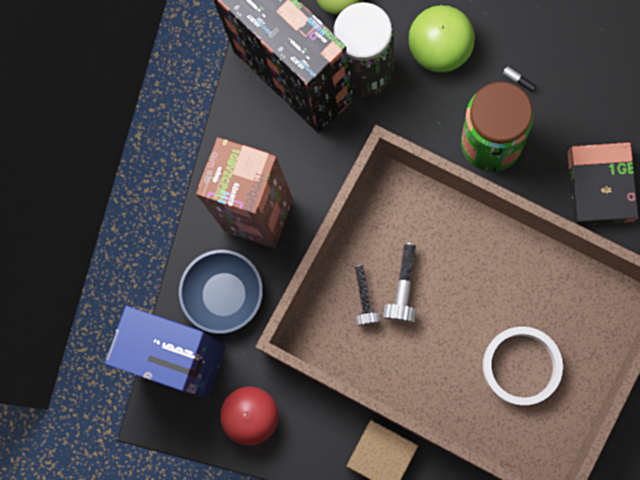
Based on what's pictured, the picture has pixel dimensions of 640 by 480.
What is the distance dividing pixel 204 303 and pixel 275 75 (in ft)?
0.96

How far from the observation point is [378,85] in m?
1.42

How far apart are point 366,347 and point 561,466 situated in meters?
0.27

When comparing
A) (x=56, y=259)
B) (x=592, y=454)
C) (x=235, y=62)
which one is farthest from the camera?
(x=56, y=259)

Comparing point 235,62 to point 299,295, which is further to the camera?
point 235,62

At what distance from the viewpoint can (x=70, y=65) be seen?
71.36 inches

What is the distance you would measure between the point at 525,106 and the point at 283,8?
0.29 meters

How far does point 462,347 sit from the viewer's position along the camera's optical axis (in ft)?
4.54

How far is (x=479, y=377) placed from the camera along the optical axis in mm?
1377

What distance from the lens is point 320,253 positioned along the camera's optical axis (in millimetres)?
1371

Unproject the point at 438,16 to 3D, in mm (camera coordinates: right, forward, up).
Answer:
(144, 1392, 271)

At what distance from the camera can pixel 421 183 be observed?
56.14 inches

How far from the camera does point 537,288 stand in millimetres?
1392

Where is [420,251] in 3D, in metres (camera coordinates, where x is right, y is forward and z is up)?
(0.124, 1.410, -0.014)

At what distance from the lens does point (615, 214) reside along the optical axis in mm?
1379

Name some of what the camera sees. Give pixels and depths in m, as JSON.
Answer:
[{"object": "bowl", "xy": [220, 291], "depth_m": 1.416}]

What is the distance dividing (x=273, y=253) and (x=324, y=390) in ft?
0.59
